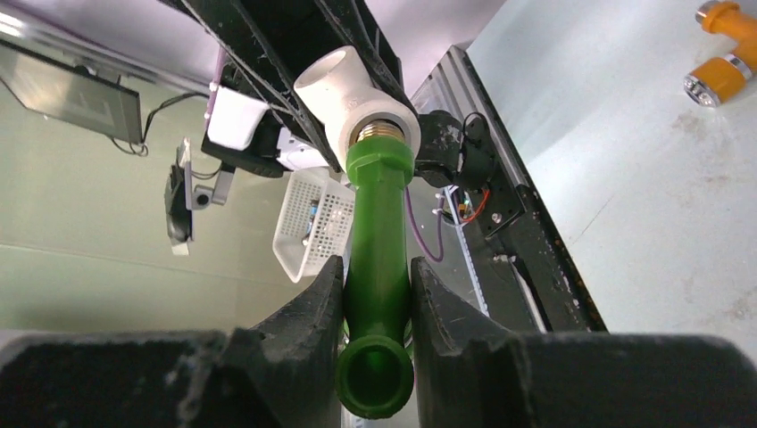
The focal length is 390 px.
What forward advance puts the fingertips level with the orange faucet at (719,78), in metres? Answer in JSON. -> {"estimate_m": 0.214}
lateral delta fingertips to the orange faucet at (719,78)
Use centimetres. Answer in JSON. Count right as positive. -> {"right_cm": 28.8}
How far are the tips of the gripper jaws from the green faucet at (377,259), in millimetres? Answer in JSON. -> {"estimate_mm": 27}
